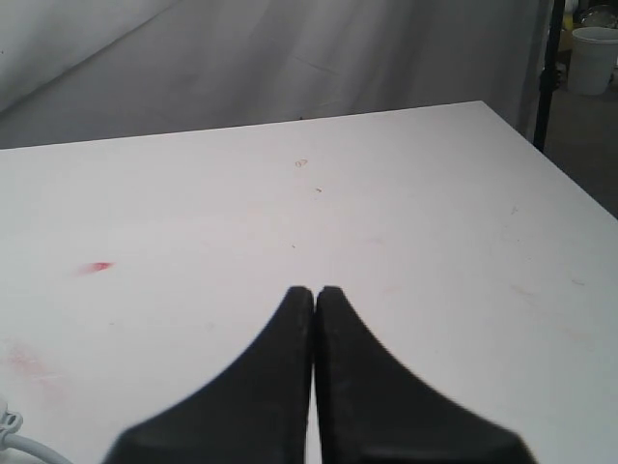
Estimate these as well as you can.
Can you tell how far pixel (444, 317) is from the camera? about 0.359 m
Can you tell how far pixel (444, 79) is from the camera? about 0.976 m
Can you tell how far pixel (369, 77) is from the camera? about 0.950 m
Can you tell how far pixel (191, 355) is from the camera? about 0.341 m
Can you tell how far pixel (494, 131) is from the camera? about 0.618 m
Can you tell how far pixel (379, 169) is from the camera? about 0.551 m
